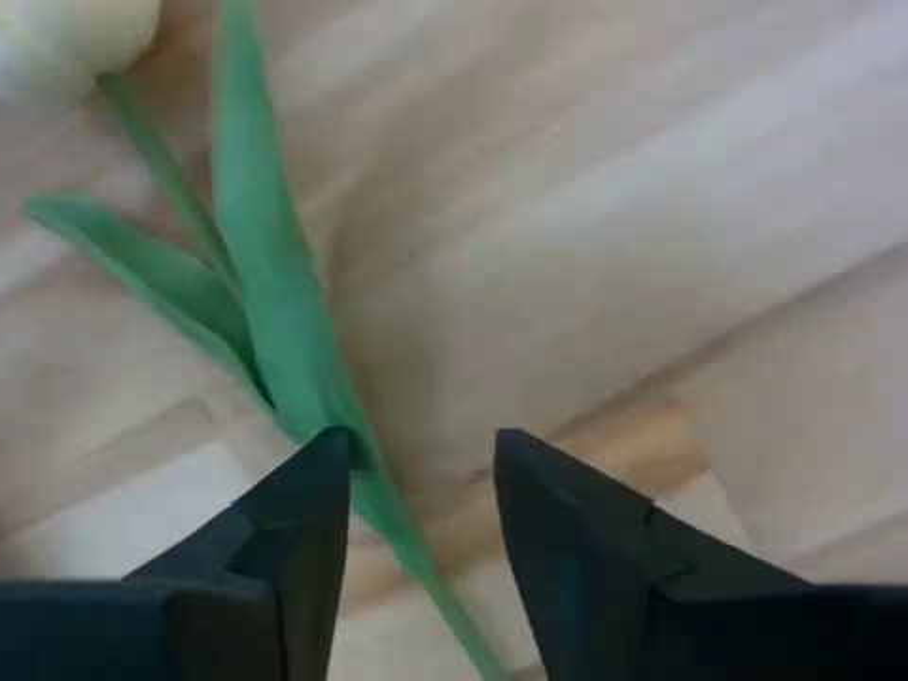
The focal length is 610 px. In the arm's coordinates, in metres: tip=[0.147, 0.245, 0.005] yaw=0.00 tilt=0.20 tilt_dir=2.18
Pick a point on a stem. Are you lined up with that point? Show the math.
Stem: pixel (383, 511)
Where the gripper would land: (427, 429)
Error right in the picture ≈ -0.009 m
Error up in the picture ≈ -0.017 m
Picture right, in the arm's axes = (cos(yaw), sin(yaw)) = (cos(0.00), sin(0.00)) = (1.000, 0.000)
Picture up, in the arm's axes = (-sin(yaw), cos(yaw)) = (0.000, 1.000)
Move = error right × picture right + error up × picture up = -0.009 × (1.000, 0.000) + (-0.017) × (0.000, 1.000) = (-0.009, -0.017) m
Goal = tip + move = (0.147, 0.245) + (-0.009, -0.017) = (0.138, 0.228) m
Distance to move = √((-0.009)² + (-0.017)²) = 0.019 m
Lined up (within 0.02 m)? 0.019 < 0.02, so yes
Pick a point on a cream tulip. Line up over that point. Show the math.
Cream tulip: pixel (44, 40)
Where the gripper would land: (427, 429)
Error right in the picture ≈ -0.057 m
Error up in the picture ≈ 0.067 m
Picture right, in the arm's axes = (cos(yaw), sin(yaw)) = (cos(0.00), sin(0.00)) = (1.000, 0.000)
Picture up, in the arm's axes = (-sin(yaw), cos(yaw)) = (0.000, 1.000)
Move = error right × picture right + error up × picture up = -0.057 × (1.000, 0.000) + 0.067 × (0.000, 1.000) = (-0.057, 0.067) m
Goal = tip + move = (0.147, 0.245) + (-0.057, 0.067) = (0.090, 0.312) m
Distance to move = √((-0.057)² + 0.067²) = 0.088 m
Lined up before the move (within 0.02 m)? 0.088 ≥ 0.02, so no
